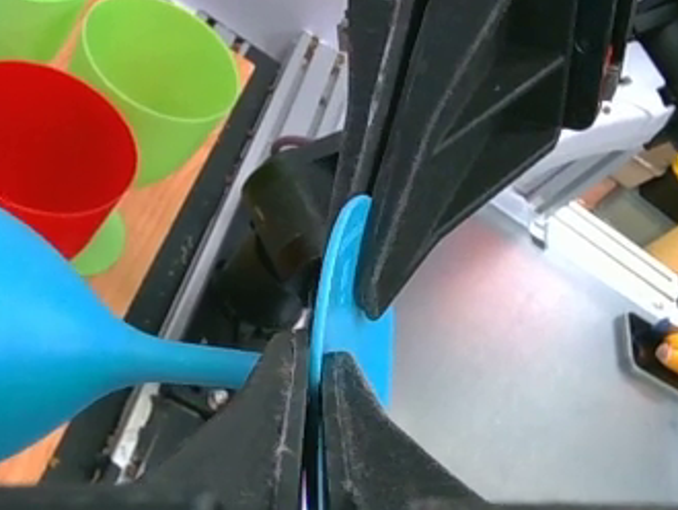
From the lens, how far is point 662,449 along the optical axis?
2.451ft

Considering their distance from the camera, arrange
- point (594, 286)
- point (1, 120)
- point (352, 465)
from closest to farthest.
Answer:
point (352, 465), point (1, 120), point (594, 286)

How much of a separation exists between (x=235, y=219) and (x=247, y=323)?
9.6 centimetres

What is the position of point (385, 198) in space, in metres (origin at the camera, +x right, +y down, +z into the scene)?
(0.009, -0.012, 0.166)

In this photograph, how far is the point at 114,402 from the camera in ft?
1.574

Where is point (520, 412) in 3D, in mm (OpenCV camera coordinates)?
(150, 130, 665)

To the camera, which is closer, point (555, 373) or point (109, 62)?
point (109, 62)

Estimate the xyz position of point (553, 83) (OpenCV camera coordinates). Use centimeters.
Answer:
(5.3, -4.2, 19.8)

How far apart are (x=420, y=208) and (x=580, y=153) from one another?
0.355m

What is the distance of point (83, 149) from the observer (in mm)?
379

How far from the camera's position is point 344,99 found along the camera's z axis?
75.0 centimetres

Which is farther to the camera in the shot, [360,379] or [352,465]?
[360,379]

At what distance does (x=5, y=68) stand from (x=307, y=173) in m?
0.173

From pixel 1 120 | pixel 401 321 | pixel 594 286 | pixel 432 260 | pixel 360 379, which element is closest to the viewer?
pixel 360 379

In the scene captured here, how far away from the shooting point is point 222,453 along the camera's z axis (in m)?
0.092

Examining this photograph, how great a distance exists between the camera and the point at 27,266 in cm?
16.6

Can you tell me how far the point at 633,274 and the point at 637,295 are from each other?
0.027 m

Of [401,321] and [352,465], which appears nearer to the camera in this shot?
[352,465]

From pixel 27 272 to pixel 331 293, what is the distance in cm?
6.4

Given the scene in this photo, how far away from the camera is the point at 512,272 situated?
0.757 meters

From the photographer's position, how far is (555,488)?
0.644 m

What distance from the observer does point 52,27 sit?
1.294ft

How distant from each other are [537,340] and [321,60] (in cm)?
32.8
